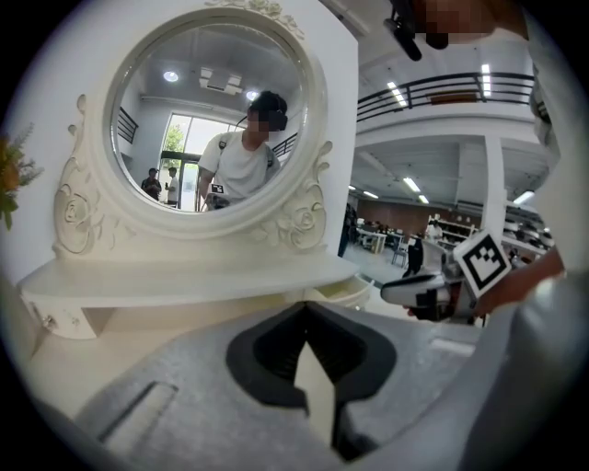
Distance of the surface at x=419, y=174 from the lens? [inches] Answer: 117.2 inches.
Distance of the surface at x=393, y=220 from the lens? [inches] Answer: 196.5 inches.
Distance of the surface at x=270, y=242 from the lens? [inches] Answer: 12.6 inches.
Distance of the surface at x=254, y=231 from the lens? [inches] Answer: 11.4 inches.
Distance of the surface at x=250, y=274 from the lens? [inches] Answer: 9.6 inches.
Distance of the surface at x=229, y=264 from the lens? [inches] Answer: 10.4 inches.
